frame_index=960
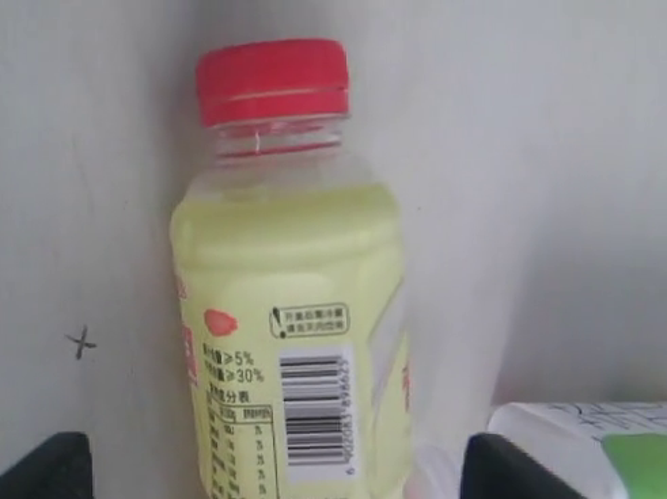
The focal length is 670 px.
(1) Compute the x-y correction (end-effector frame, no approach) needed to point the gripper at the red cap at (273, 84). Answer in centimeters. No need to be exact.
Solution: left 0 cm, up 6 cm
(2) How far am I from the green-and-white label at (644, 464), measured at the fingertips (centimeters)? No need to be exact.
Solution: approx. 16 cm
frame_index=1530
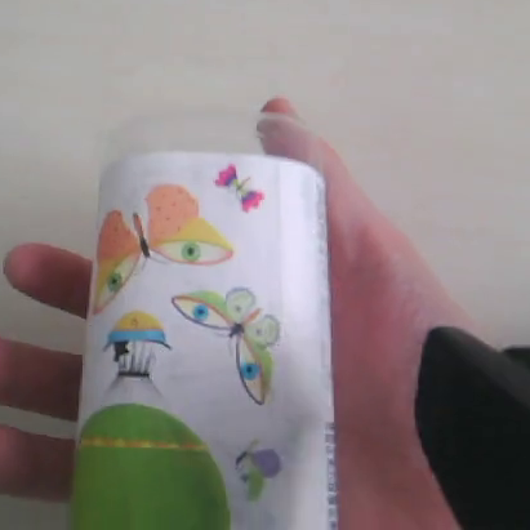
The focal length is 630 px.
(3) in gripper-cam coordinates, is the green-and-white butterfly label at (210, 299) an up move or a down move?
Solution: up
